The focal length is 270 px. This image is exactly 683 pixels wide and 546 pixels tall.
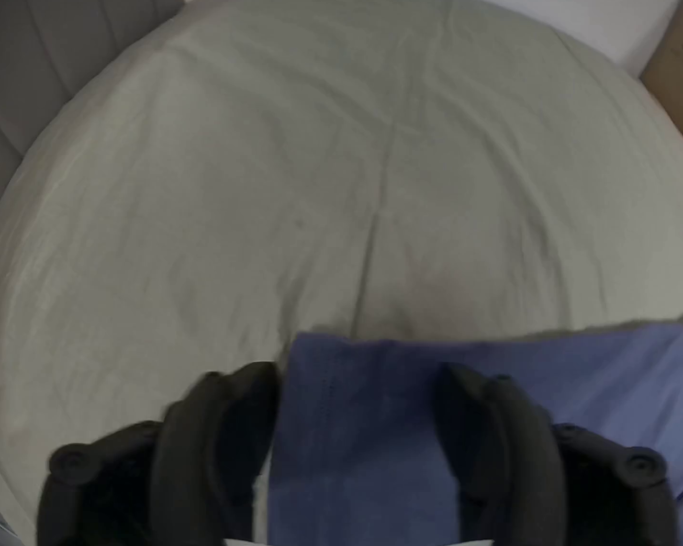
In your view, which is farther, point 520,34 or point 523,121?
point 520,34

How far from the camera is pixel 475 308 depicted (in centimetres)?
11.9

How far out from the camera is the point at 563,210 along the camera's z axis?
138 millimetres

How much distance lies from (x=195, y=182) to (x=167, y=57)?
0.278 m

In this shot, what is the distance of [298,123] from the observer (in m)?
0.164

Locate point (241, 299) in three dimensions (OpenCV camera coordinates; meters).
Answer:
(-0.047, 0.013, 0.122)

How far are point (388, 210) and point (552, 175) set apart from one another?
134 millimetres

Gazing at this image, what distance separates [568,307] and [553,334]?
21 millimetres

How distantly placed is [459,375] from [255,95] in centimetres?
23.1

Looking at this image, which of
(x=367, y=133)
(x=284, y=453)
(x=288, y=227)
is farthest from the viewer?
(x=367, y=133)

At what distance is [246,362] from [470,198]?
14.5 cm

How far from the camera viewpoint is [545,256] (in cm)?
12.7

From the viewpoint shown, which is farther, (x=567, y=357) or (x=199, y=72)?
(x=199, y=72)

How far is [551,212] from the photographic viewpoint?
0.452ft

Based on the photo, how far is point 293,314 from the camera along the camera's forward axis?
0.393ft

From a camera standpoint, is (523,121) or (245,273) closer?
(245,273)

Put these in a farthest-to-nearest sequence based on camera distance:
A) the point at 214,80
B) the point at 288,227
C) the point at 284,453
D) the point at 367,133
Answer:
1. the point at 214,80
2. the point at 367,133
3. the point at 288,227
4. the point at 284,453

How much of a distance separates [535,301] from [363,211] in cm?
10.4

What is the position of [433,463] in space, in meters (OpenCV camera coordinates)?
(0.042, 0.092, 0.105)

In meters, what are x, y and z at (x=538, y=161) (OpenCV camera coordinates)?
(0.145, -0.080, 0.154)

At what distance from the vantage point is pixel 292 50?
0.688ft

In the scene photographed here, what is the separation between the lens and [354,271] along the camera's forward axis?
12.7cm

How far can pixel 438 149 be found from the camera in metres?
0.154
